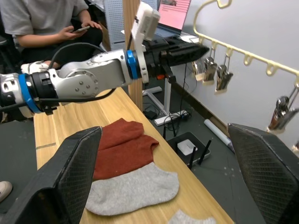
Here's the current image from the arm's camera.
The depth of point [124, 195] is 0.337 metres.
The depth of the seated person at [51, 23] is 0.952 metres.
The depth of point [86, 142] is 0.081 metres.
The depth of point [256, 190] is 0.077 metres.
